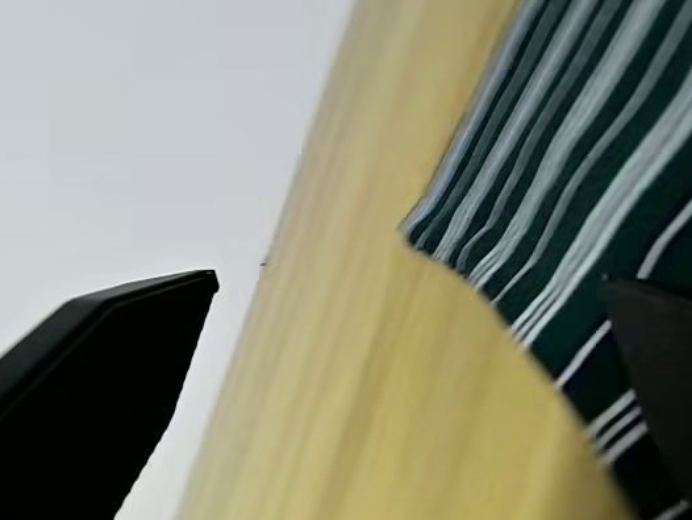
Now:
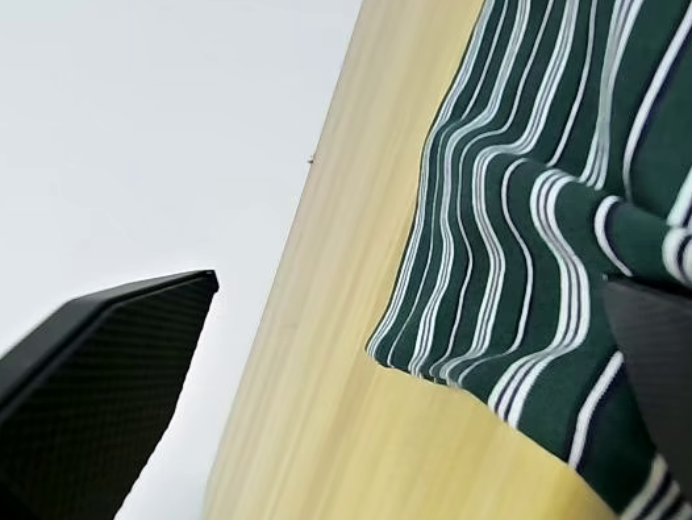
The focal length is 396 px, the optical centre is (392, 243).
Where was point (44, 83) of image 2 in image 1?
out of view
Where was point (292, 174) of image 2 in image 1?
[234, 289]
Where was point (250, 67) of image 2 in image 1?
[189, 190]
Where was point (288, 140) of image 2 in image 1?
[230, 256]
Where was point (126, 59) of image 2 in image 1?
[54, 192]
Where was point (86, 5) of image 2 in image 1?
[11, 142]
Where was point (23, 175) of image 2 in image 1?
out of view
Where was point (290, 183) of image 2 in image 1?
[232, 298]
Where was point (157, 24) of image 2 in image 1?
[89, 156]
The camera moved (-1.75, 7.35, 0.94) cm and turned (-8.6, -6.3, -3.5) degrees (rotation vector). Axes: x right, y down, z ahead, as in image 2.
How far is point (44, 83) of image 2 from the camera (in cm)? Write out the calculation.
In image 1: out of view, so can't triangulate
Depth by eye ≈ 51.0 cm
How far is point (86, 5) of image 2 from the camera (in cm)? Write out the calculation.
In image 1: (11, 142)
Lens distortion: small
Without the rotation = (11, 142) rotated by (8.6, 6.3, 3.5) degrees = (78, 67)
Disparity in y = 67 − 5 = 62 px
Pixels from centre = 67 − 243 = -176 px
Depth = (focal length × move down − pixels from centre × move ahead) ÷ disparity = (396 × 7.35 − (-176) × 0.94) ÷ 62 = (2910.6 − (-165.44)) ÷ 62 = 3076.04 ÷ 62 = 49.6 cm
